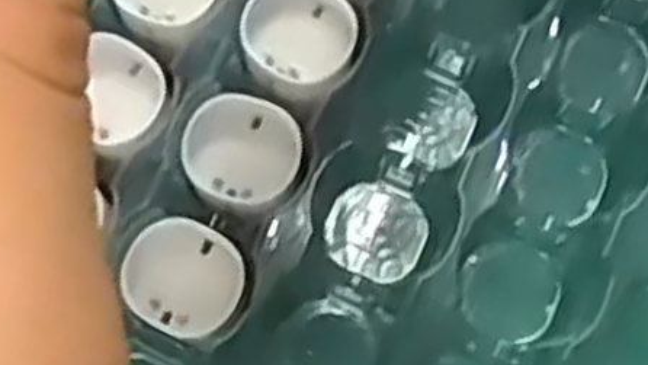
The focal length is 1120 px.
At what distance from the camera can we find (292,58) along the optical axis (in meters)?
0.308

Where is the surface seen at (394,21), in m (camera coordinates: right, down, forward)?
(0.021, -0.049, 0.342)

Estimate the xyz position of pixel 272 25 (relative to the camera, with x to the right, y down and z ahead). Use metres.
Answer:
(-0.014, -0.044, 0.312)

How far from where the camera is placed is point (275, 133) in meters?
0.306

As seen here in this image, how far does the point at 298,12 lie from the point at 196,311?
3.43 inches

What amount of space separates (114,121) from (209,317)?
0.059 meters

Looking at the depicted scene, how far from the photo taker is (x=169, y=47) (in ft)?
0.998

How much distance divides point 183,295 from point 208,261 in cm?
1.1

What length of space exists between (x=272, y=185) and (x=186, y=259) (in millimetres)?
30

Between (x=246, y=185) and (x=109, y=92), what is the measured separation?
0.148ft

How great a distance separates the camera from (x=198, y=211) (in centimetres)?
29.8

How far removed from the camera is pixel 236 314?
11.63 inches

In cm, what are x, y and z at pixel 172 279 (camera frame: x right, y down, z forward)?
(-4.0, 2.6, 29.5)

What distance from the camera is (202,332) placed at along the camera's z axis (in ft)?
0.961

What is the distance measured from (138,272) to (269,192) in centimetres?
4.0

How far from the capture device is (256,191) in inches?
11.88

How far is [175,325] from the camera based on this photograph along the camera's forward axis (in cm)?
29.3

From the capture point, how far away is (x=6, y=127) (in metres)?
0.095
